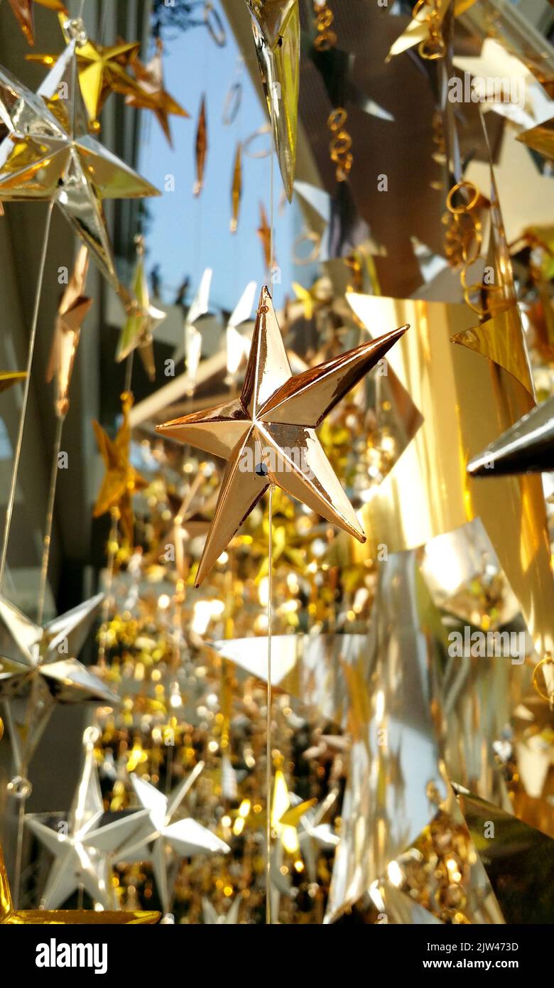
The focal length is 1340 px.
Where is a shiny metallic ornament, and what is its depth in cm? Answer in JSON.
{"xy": [278, 431], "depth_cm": 60.6}
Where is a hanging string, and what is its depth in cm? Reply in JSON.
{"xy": [268, 712], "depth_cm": 60.4}
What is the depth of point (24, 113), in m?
0.648
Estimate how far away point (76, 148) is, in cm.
66.6
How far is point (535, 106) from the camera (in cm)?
71.7
